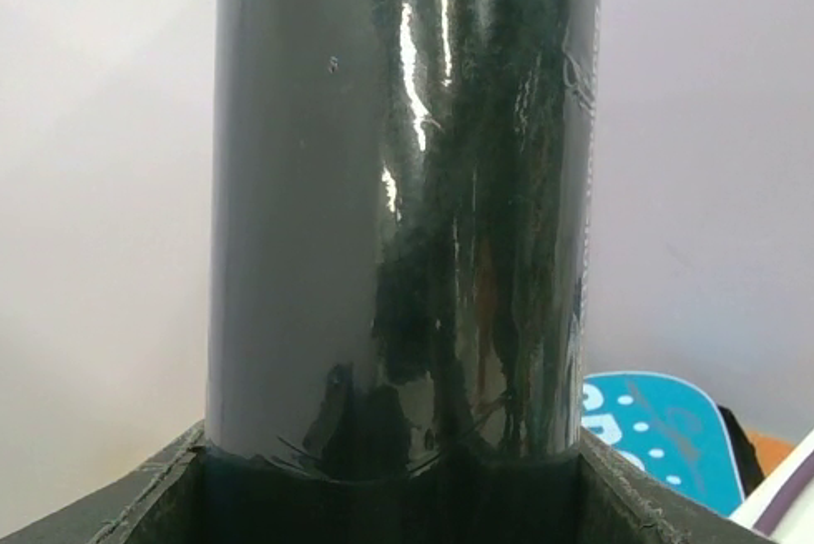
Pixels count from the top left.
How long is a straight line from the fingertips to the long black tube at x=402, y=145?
7.1 cm.
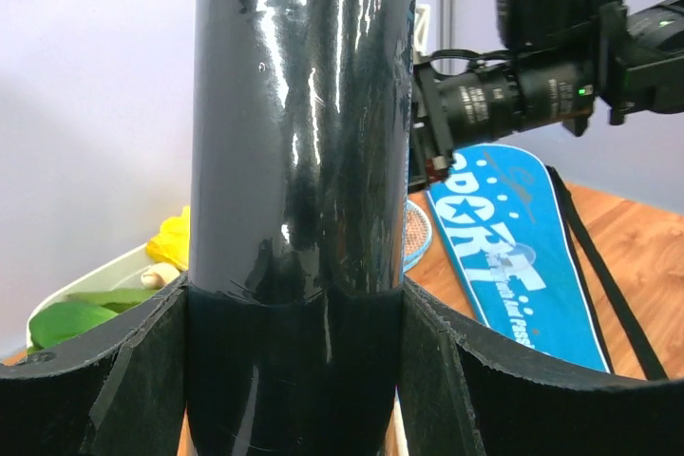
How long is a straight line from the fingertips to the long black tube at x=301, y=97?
7.4 cm.
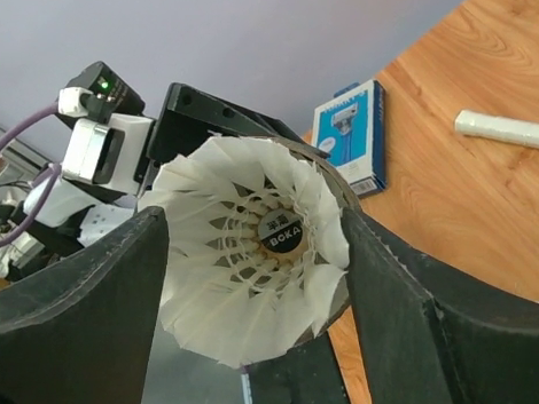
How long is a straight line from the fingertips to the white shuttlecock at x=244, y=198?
2.1 cm.
